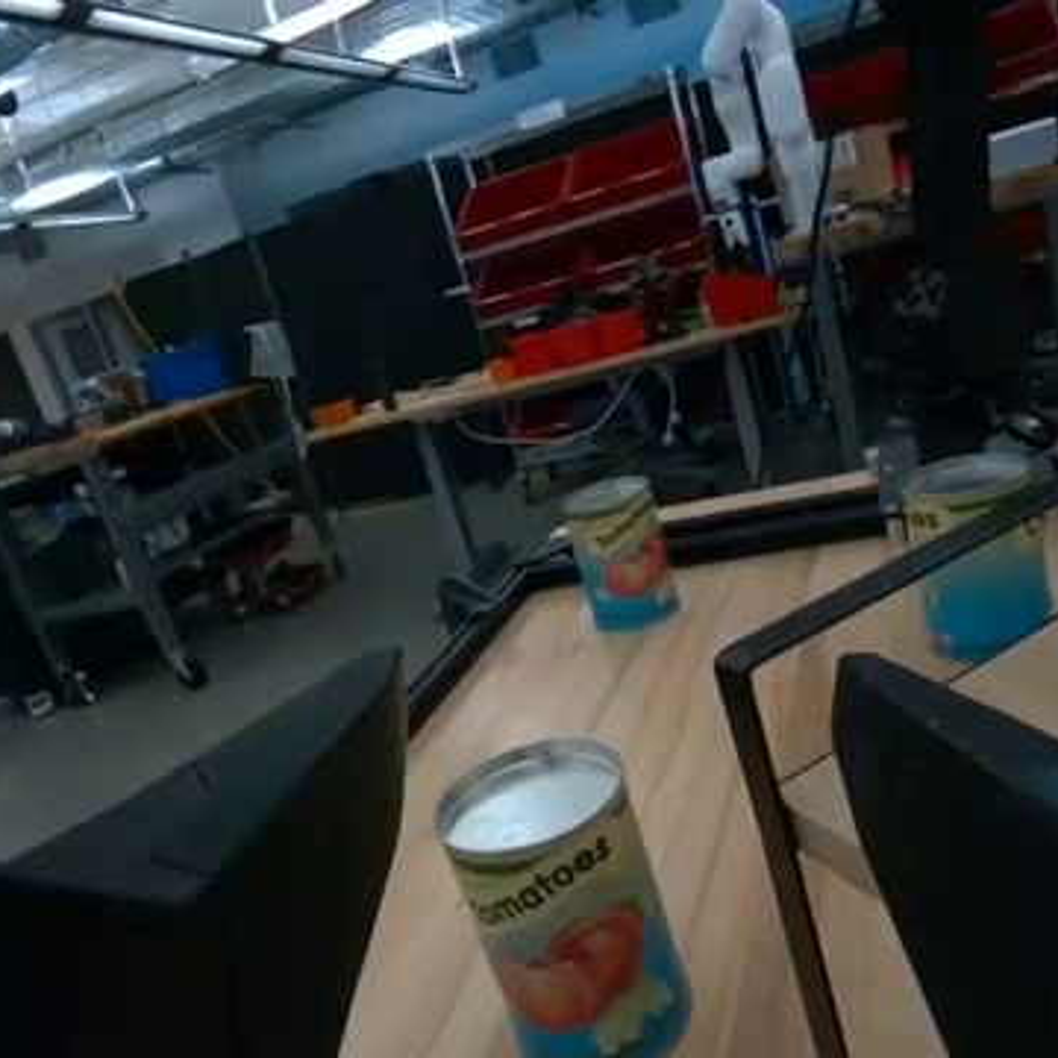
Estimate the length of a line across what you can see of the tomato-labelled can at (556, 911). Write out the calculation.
Real span: about 6.3 cm
Endpoints: (476, 936), (656, 882)
Span in the image = sqrt((656 - 476)^2 + (936 - 882)^2) = 188 px
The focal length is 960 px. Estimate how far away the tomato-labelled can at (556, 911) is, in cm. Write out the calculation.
Depth = focal length * real span / span in the image = 960 * 6.3 / 188 = 32.2 cm
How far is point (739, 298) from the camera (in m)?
2.91
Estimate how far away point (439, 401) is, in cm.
324.5
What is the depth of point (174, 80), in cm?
457.2
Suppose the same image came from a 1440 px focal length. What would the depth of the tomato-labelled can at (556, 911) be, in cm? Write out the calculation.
Depth = focal length * real span / span in the image = 1440 * 6.3 / 188 = 48.3 cm
